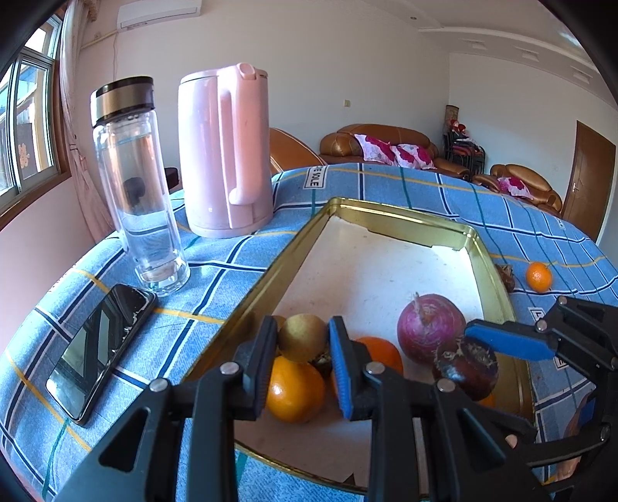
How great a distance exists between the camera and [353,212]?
0.30 meters

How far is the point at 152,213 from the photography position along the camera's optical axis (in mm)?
183

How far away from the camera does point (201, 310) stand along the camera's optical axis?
0.657ft

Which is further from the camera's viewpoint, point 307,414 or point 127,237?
point 127,237

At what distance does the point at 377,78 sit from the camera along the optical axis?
2.29m

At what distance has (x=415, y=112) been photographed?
2.81 m

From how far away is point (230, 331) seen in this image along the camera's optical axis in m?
0.13

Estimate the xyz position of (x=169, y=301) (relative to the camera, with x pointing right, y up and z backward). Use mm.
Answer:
(-133, -38, -209)

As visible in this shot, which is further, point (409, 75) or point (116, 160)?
point (409, 75)

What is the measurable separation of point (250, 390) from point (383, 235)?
273mm

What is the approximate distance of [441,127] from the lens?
3229mm

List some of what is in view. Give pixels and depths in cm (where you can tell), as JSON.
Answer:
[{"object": "small brownish fruit", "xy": [303, 335], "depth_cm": 11.0}, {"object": "phone", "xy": [101, 347]}, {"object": "glass bottle", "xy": [134, 185]}, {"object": "gold-rimmed tray", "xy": [292, 247], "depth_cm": 20.6}, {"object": "pink kettle", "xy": [224, 155], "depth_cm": 23.9}, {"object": "blue checked cloth", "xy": [216, 271], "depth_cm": 24.7}]

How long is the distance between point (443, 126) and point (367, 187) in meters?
4.54

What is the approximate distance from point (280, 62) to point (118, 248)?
2.54 meters

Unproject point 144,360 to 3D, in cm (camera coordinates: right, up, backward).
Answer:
(-12.9, -7.9, -15.0)

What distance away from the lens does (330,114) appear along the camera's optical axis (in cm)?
233.8

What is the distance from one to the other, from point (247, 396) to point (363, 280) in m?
0.18
